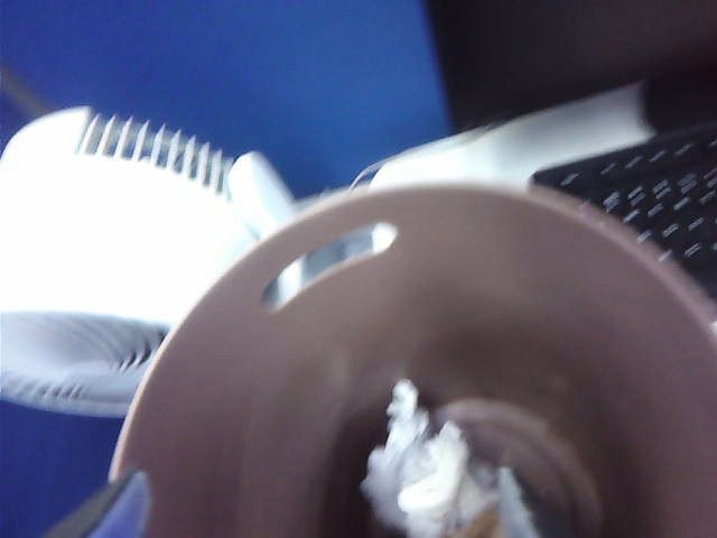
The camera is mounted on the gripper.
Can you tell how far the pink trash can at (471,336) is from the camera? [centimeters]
27.8 centimeters
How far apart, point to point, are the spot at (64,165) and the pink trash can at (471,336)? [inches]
10.6 inches
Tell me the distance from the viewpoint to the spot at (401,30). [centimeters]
45.1 centimeters
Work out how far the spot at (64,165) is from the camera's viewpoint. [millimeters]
320 millimeters
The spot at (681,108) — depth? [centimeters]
45.3 centimeters
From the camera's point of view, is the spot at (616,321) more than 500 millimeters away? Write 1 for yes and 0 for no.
0
